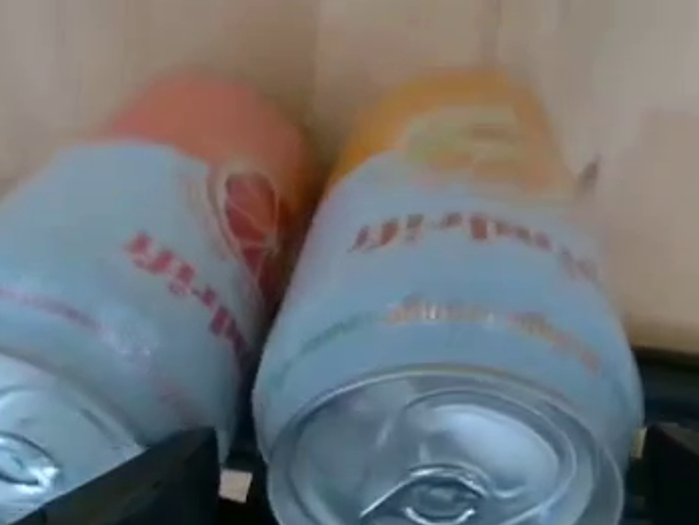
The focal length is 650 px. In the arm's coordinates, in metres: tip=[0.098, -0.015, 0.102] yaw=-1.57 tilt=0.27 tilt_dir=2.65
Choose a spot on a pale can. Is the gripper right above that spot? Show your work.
Pale can: pixel (447, 387)
Spot straight below the gripper: (446, 209)
Gap right in the image: about 0.002 m
Gap up in the image: about 0.023 m (measured in the arm's xy plane; from this camera angle, the point appears below the landing spot)
Image right, in the arm's axes = (cos(yaw), sin(yaw)) = (cos(-1.57), sin(-1.57)) = (0.001, -1.000)
Image up, in the arm's axes = (-sin(yaw), cos(yaw)) = (1.000, 0.001)
Move = gap right * image right + gap up * image up = 0.002 * (0.001, -1.000) + 0.023 * (1.000, 0.001) = (0.023, -0.002) m
Target = tip + move = (0.098, -0.015) + (0.023, -0.002) = (0.121, -0.017) m
Length of the move = sqrt(0.023^2 + (-0.002)^2) = 0.023 m
Lined up (within 0.02 m)? 0.023 >= 0.02, so no
